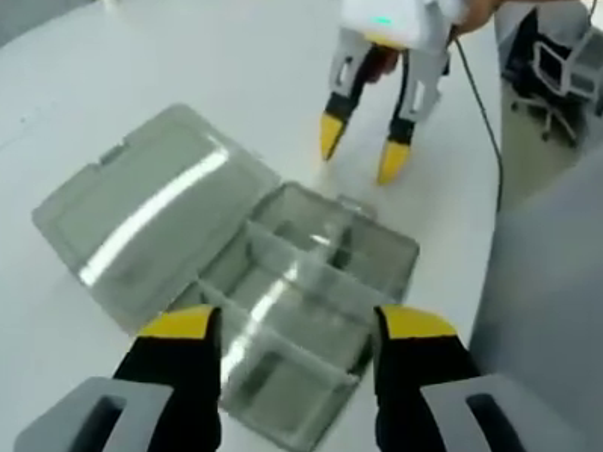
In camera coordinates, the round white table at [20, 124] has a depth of 325 millimeters.
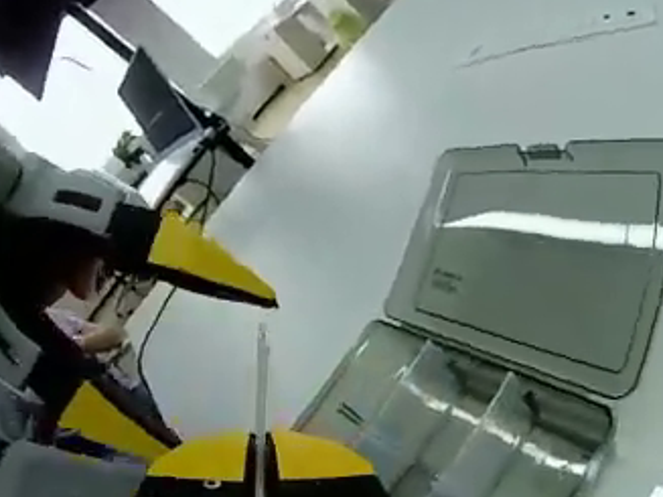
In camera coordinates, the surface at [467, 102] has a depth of 455 millimeters.
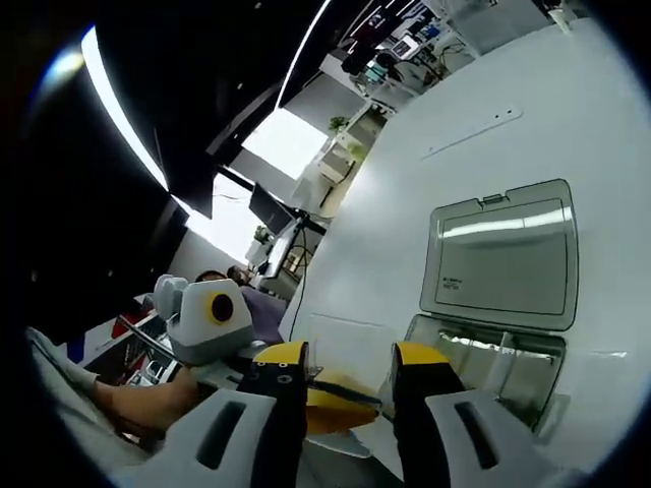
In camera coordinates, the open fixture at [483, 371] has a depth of 148 millimeters.
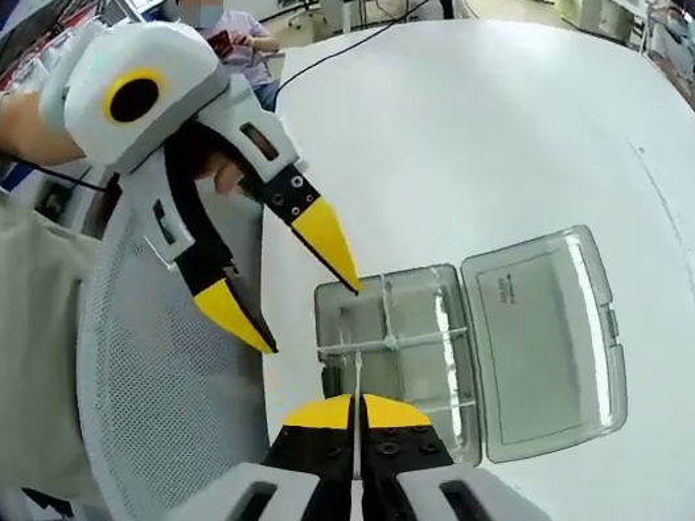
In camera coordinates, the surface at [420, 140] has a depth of 321 millimeters.
